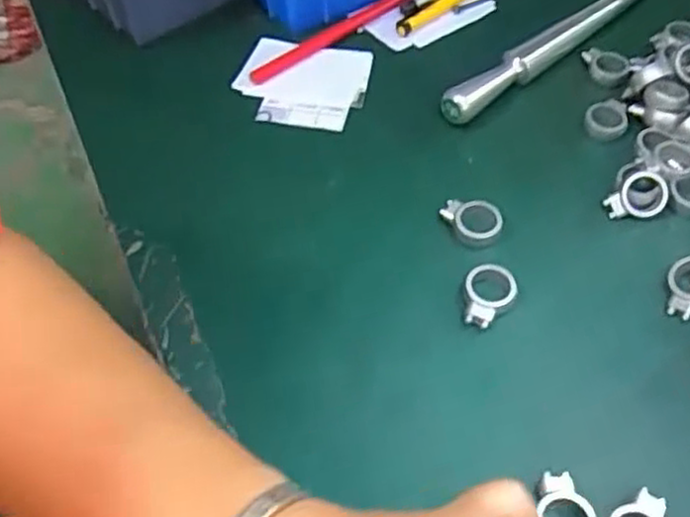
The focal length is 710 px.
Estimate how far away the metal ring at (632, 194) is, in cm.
39.5
